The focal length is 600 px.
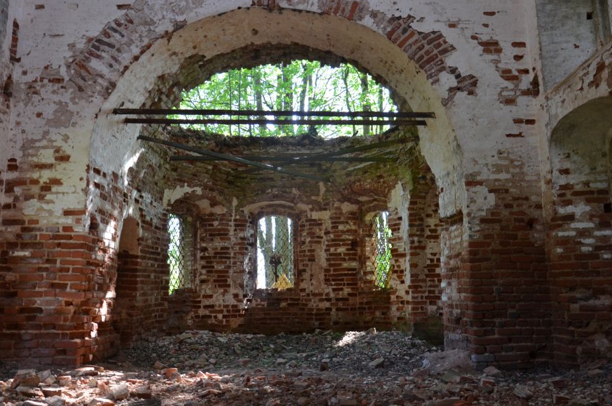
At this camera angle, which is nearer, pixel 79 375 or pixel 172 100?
pixel 79 375

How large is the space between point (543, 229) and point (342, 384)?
9.83 ft

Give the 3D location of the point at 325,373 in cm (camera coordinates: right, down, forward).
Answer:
(24, 206, 730)

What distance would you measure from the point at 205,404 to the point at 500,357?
131 inches

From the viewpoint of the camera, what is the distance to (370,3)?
7306 mm

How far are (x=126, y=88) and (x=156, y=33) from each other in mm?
809

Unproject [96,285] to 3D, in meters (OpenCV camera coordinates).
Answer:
(-2.46, 0.97, 7.06)

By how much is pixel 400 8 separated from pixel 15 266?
542 cm

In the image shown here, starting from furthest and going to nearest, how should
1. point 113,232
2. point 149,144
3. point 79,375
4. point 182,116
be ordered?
point 182,116, point 149,144, point 113,232, point 79,375

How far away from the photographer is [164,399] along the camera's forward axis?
5.43m

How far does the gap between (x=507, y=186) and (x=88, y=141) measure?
4889 millimetres

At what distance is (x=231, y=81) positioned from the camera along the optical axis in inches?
742

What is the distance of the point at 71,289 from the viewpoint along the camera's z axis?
6.63 meters

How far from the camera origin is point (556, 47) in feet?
22.9

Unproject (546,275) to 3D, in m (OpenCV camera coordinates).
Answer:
(2.73, 0.82, 6.80)

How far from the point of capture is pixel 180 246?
12.7 meters

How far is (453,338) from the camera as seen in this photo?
7.36 meters

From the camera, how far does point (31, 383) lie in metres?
5.33

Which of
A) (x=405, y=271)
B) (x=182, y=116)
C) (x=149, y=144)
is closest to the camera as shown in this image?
(x=149, y=144)

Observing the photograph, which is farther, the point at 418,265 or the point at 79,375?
the point at 418,265

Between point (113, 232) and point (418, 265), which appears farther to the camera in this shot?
point (418, 265)

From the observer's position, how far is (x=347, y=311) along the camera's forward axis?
12.6m

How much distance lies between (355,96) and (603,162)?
13.1 m
